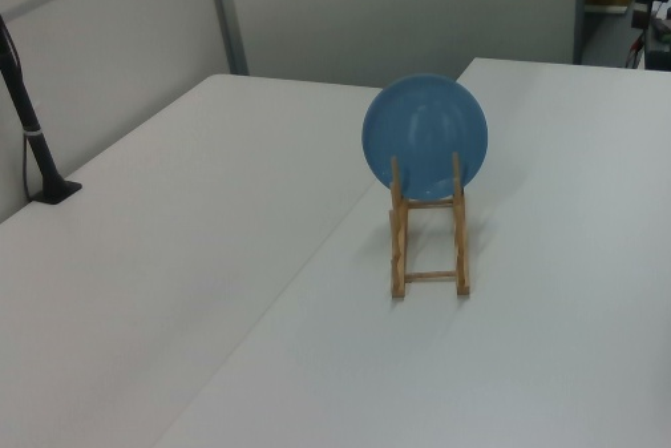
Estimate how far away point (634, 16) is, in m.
1.012
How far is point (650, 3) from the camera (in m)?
1.000
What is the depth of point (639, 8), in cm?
100.5
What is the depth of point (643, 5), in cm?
99.9
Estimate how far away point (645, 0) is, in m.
0.976
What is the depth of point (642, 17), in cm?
100.9
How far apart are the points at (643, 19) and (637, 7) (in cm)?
1.7
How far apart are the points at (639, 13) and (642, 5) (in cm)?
1.1
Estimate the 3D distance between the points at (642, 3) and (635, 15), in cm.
1.8
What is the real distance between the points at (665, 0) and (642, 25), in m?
0.099
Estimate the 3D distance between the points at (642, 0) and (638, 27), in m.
0.049
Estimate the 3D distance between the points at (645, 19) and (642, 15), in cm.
0.8
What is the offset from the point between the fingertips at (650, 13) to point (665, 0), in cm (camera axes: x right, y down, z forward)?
2.6, -2.6, 2.5
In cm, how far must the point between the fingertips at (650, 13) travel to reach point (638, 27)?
4.9
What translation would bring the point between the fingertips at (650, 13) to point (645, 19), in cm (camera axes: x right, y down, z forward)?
-1.9, 2.2, -4.6
